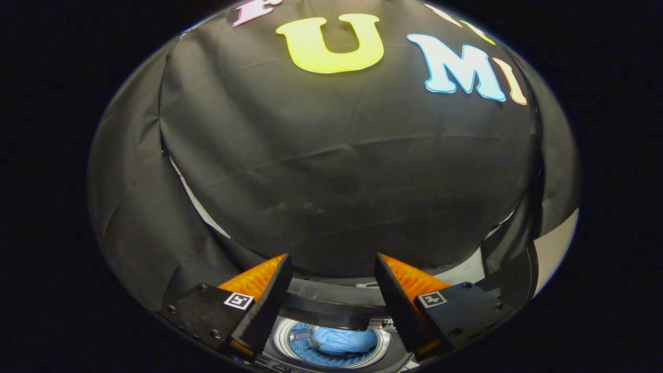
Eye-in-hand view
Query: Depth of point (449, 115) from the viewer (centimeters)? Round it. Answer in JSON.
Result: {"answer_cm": 42}
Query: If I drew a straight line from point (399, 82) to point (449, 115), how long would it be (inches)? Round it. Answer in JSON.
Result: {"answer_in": 8}
